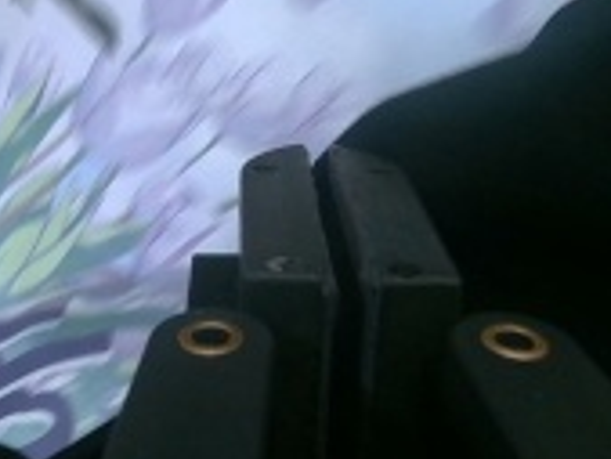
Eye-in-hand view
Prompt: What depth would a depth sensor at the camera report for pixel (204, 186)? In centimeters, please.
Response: 15.1

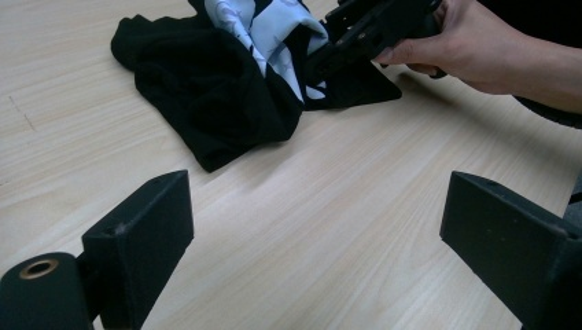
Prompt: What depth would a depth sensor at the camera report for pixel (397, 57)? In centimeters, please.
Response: 26.5

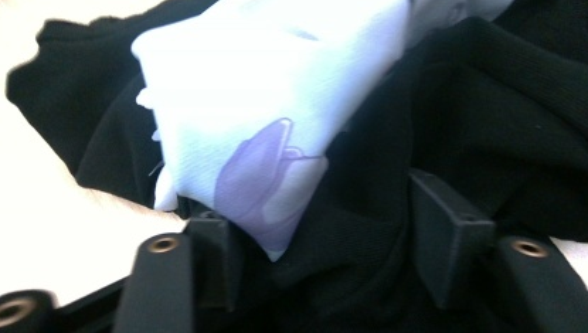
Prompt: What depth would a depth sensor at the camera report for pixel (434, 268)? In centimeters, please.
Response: 7.2

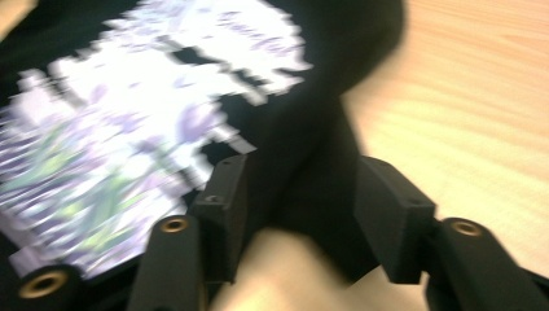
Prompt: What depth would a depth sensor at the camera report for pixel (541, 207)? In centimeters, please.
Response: 12.9

